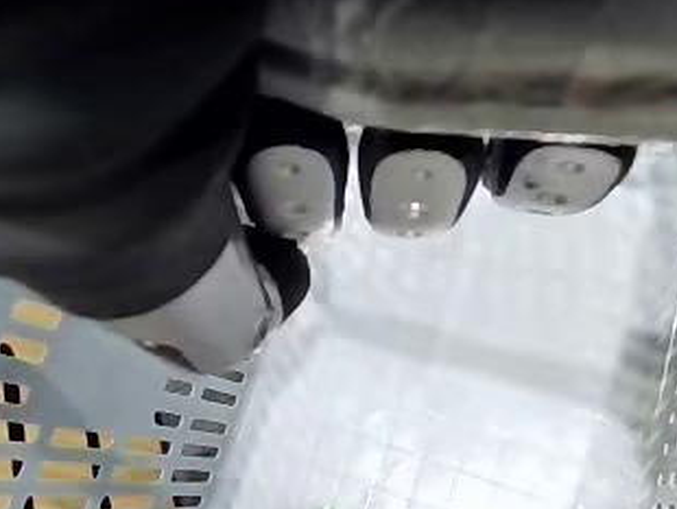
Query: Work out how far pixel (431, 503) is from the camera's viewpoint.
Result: 33.4 cm
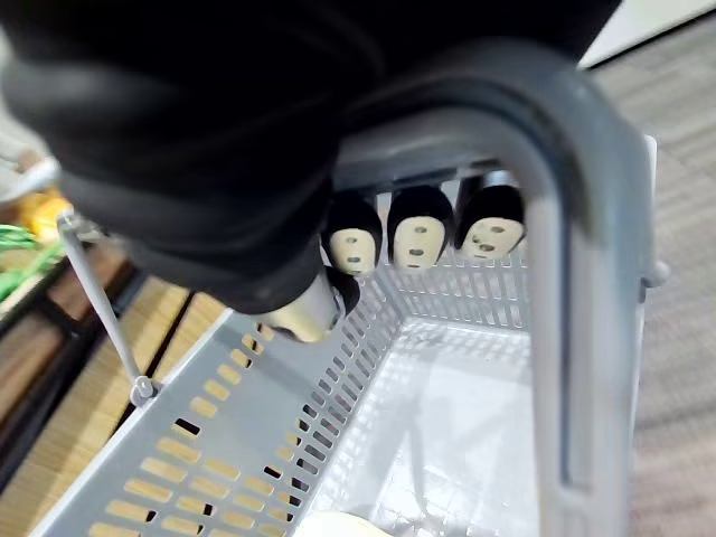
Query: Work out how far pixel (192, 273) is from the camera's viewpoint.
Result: 6.8 cm
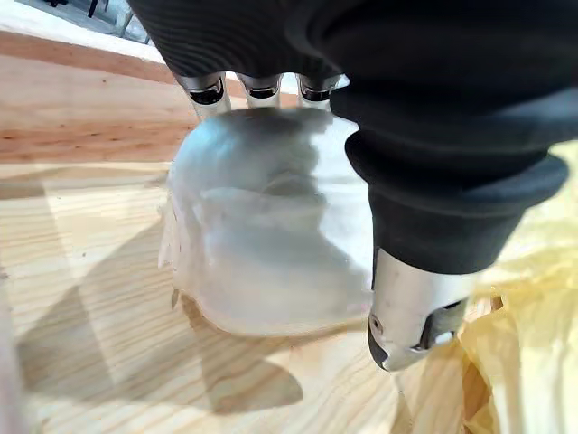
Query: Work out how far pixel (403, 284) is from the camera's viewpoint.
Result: 7.0 cm
